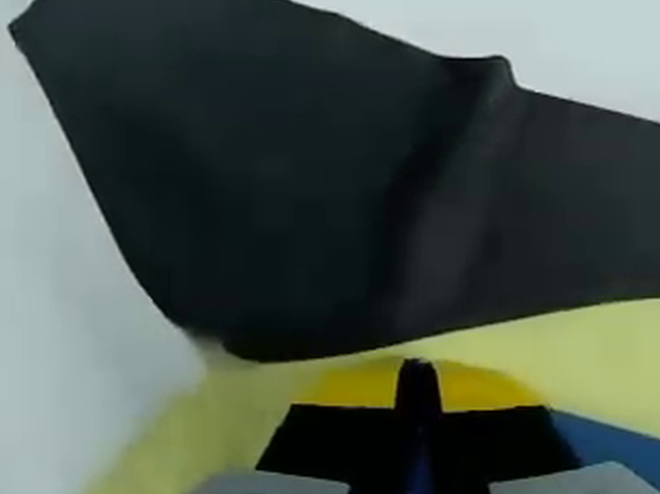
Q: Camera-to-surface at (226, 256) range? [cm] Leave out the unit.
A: 16.0
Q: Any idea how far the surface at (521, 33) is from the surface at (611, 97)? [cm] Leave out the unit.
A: 4.4
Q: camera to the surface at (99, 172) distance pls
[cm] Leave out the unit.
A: 18.9
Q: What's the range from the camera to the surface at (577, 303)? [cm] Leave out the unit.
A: 12.4
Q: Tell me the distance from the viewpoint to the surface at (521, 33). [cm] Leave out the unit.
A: 14.9
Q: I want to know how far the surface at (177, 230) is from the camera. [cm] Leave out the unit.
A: 16.9
